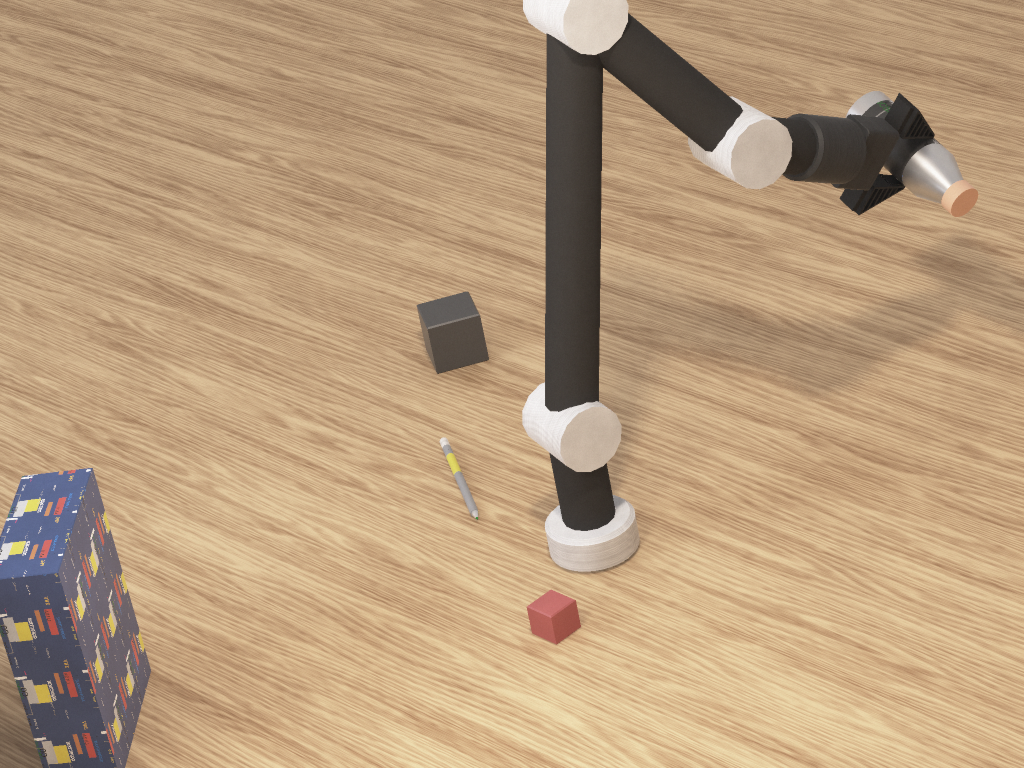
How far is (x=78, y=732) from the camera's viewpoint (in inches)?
95.82

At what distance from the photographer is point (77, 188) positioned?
345.4 cm

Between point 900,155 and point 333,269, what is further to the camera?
point 333,269

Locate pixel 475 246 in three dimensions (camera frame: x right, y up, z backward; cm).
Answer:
(-3.8, 14.4, -316.0)

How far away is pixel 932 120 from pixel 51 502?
119.7 centimetres

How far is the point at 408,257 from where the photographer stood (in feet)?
10.383

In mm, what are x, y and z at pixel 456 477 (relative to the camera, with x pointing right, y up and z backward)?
(-51, -86, -2760)

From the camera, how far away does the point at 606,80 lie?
3.456 metres

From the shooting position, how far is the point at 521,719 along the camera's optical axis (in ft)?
7.995

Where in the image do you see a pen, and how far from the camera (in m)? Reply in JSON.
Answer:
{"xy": [459, 477], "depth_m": 2.756}

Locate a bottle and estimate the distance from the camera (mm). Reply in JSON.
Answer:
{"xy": [922, 163], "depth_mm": 2609}

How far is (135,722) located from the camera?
2520 mm

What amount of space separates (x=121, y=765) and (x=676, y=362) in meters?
0.717

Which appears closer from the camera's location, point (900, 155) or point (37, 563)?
point (37, 563)

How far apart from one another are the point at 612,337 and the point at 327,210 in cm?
48.2

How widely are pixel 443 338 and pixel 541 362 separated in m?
0.098

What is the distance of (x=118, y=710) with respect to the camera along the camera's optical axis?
2.474 metres

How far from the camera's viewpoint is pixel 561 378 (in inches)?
99.41
